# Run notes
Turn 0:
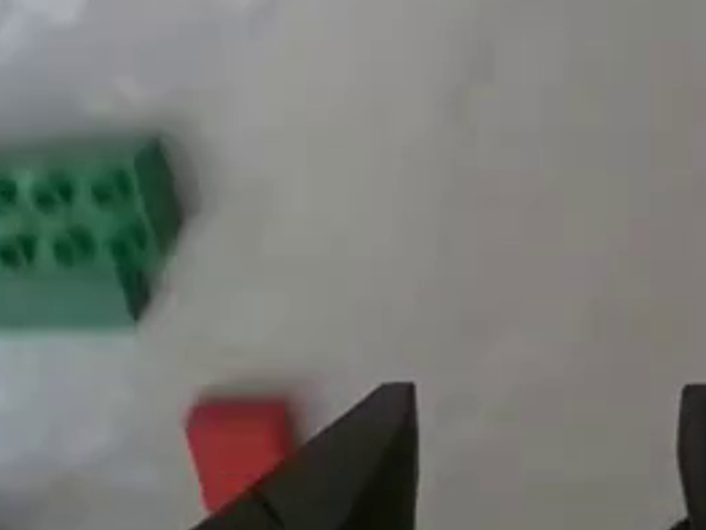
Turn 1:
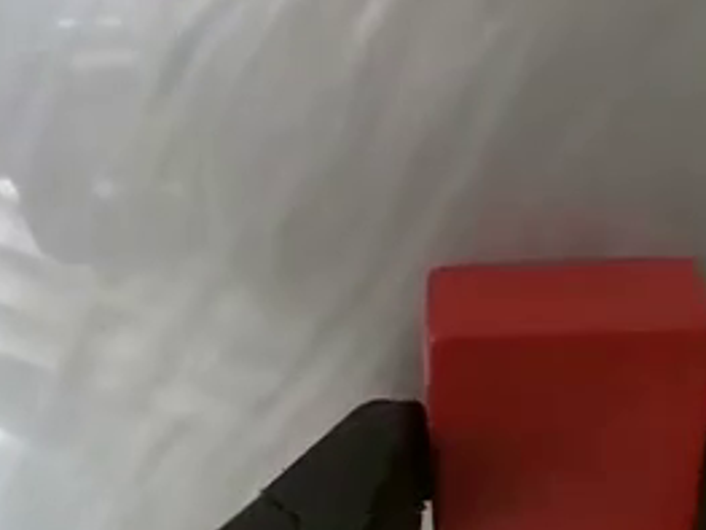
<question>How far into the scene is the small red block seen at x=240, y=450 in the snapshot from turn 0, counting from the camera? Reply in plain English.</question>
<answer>Estimated at 29.7 cm.</answer>
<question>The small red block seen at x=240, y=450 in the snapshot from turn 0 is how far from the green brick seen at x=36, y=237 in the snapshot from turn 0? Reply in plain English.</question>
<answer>About 9.8 cm apart.</answer>
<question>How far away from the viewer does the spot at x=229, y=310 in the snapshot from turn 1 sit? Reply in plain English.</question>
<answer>Depth: 9.6 cm.</answer>
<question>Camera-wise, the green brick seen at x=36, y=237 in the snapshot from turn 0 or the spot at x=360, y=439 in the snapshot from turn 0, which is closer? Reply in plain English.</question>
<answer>The nearer one is the spot at x=360, y=439 in the snapshot from turn 0.</answer>
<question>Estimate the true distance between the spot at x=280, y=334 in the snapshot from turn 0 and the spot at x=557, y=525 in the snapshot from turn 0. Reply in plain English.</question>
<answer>~12.6 cm</answer>
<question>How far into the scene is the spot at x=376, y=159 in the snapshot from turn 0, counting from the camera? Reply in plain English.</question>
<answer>25.0 cm, roughly.</answer>
